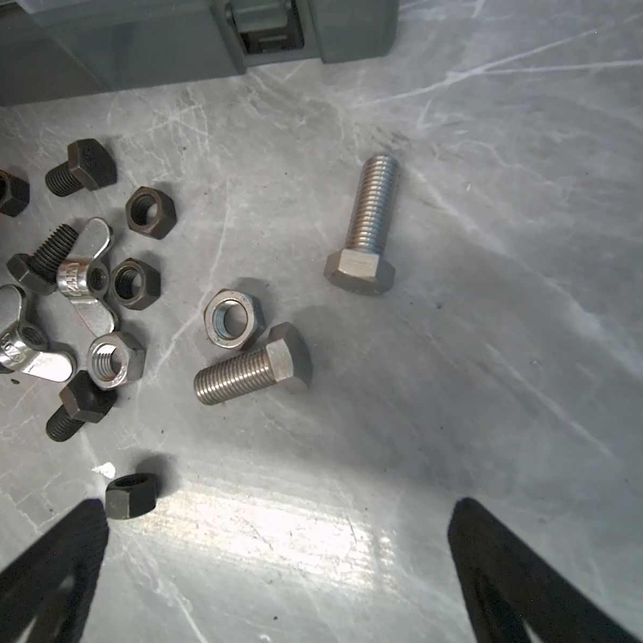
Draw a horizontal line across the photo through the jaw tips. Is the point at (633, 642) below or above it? In the photo, the point at (633, 642) is below the jaw tips.
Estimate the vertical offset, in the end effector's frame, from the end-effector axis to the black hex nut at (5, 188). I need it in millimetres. The up/down move of the end effector in its own frame that lines it up with the black hex nut at (5, 188) is 53 mm up.
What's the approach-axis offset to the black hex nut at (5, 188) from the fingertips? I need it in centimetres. To be level with the black hex nut at (5, 188), the gripper must still advance 16 cm.
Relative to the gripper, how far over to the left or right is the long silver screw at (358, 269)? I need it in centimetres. Measured left/right from the fingertips, the long silver screw at (358, 269) sits 3 cm right.
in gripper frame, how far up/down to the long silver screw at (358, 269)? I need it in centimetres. In the tool frame, the vertical correction needed to align with the long silver screw at (358, 269) is 4 cm up.
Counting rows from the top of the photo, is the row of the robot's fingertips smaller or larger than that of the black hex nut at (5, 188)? The row number is larger for the robot's fingertips.
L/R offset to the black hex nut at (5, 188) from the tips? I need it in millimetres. To be in line with the black hex nut at (5, 188), the fingertips should slide 155 mm left.
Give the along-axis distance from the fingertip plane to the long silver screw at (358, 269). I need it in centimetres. Ignoring sideways offset, the long silver screw at (358, 269) is ahead of the fingertips along the gripper's pointing direction by 6 cm.
